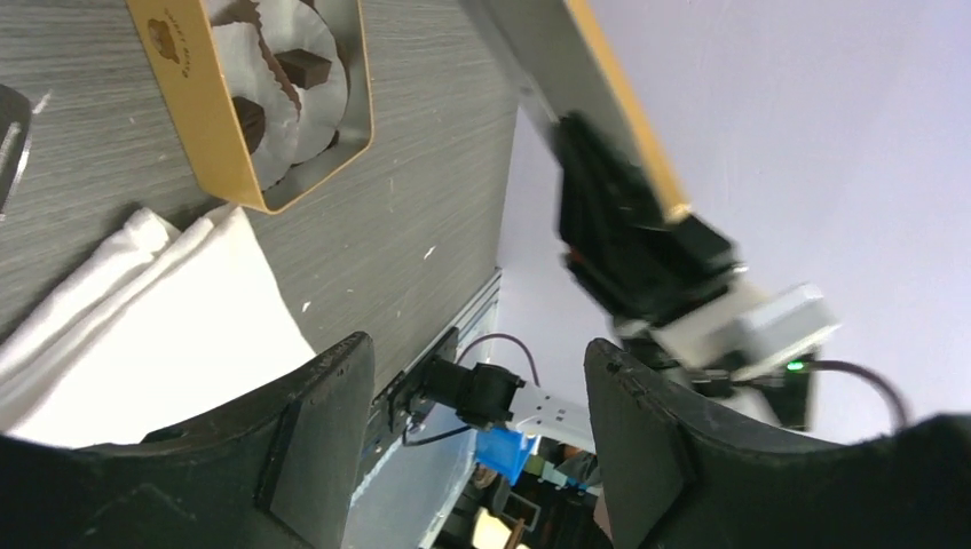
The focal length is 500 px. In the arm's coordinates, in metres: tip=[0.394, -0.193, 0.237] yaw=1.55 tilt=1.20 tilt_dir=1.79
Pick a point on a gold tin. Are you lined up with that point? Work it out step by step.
Gold tin: at (207, 114)
Spot straight below the gripper: (15, 204)
Error right in the image ≈ 0.081 m
Error up in the image ≈ 0.019 m
Image right, in the arm's axes = (cos(yaw), sin(yaw)) = (cos(1.55), sin(1.55)) = (0.021, 1.000)
Image up, in the arm's axes = (-sin(yaw), cos(yaw)) = (-1.000, 0.021)
Move = error right × image right + error up × image up = 0.081 × (0.021, 1.000) + 0.019 × (-1.000, 0.021) = (-0.017, 0.081) m
New position = tip + move = (0.394, -0.193) + (-0.017, 0.081) = (0.377, -0.112) m
Distance to move = √((-0.017)² + 0.081²) = 0.083 m
Lined up (within 0.02 m)? 0.083 ≥ 0.02, so no
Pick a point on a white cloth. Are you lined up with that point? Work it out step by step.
White cloth: at (149, 332)
Spot straight below the gripper: (15, 204)
Error right in the image ≈ 0.013 m
Error up in the image ≈ -0.082 m
Image right, in the arm's axes = (cos(yaw), sin(yaw)) = (cos(1.55), sin(1.55)) = (0.021, 1.000)
Image up, in the arm's axes = (-sin(yaw), cos(yaw)) = (-1.000, 0.021)
Move = error right × image right + error up × image up = 0.013 × (0.021, 1.000) + (-0.082) × (-1.000, 0.021) = (0.082, 0.011) m
New position = tip + move = (0.394, -0.193) + (0.082, 0.011) = (0.476, -0.182) m
Distance to move = √(0.082² + 0.011²) = 0.083 m
Lined up (within 0.02 m)? 0.083 ≥ 0.02, so no
